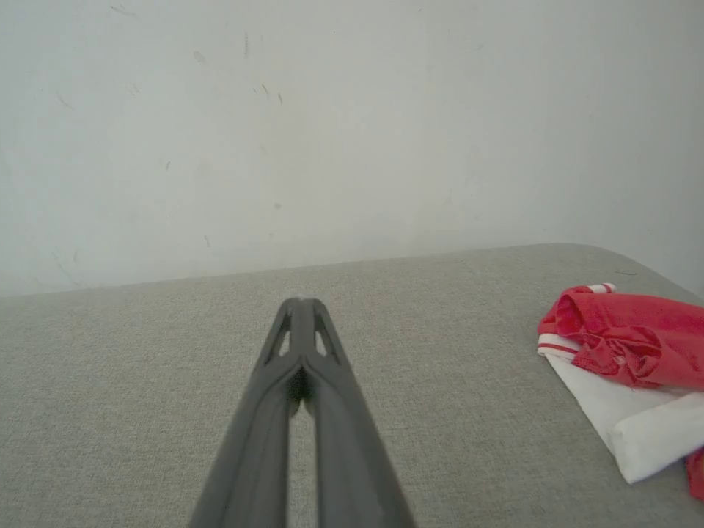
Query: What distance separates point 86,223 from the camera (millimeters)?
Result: 527 millimeters
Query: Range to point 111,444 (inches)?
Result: 8.8 inches
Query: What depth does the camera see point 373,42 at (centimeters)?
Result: 47.1 centimeters
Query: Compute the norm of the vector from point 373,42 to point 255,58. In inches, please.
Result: 6.1 inches
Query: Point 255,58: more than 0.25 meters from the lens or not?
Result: yes
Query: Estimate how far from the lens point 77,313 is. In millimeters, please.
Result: 375 millimeters
